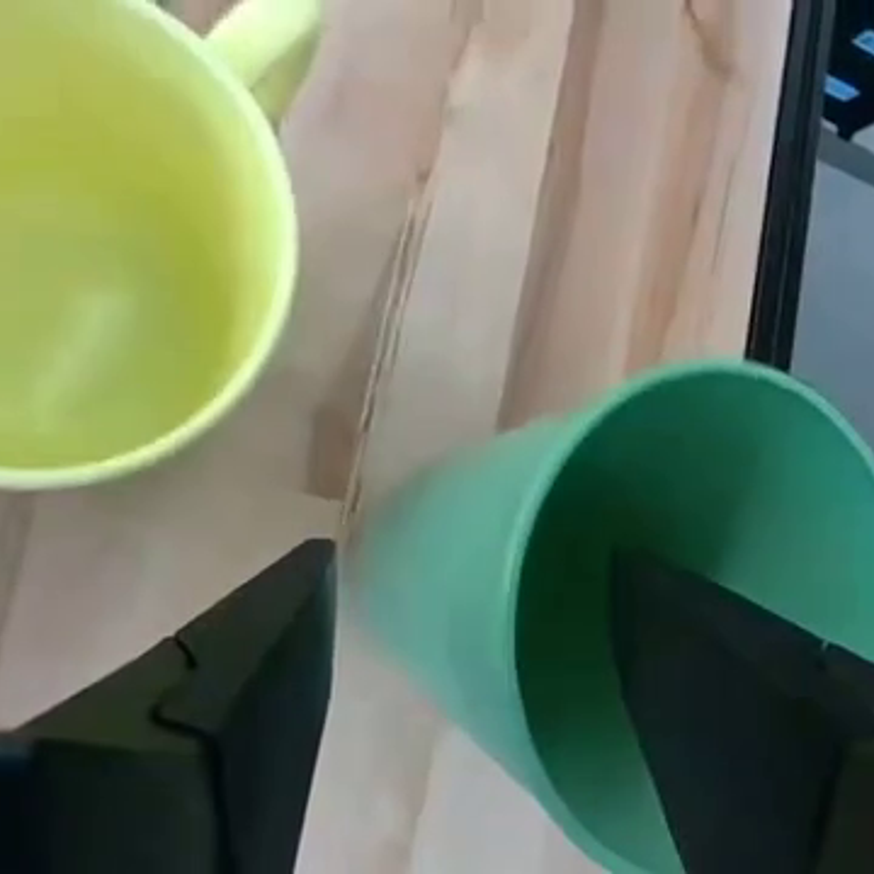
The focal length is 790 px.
### Compute the distance between the fingertips and the green cup located at column 445, row 579. (Unit: cm) Reply in plain English.
From the fingertips, the distance to the green cup located at column 445, row 579 comes to 3.7 centimetres.

